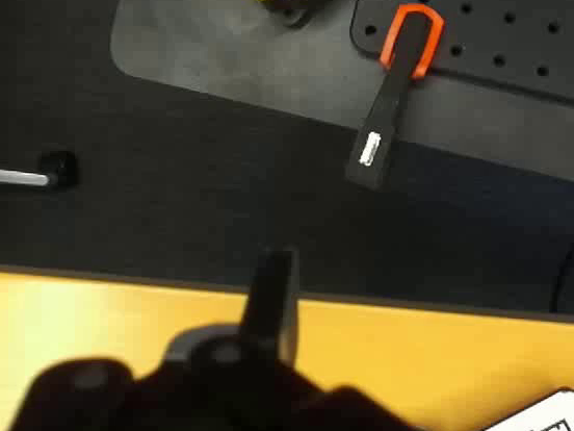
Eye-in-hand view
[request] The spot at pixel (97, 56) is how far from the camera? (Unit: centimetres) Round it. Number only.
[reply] 153
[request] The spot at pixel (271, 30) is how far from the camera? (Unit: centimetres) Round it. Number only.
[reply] 46
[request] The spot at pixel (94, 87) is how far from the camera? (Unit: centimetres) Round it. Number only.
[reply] 154
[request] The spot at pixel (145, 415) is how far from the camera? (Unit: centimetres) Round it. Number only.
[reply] 11
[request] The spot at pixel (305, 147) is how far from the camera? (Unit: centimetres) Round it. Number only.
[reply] 146
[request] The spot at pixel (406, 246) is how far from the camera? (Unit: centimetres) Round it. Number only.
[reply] 143
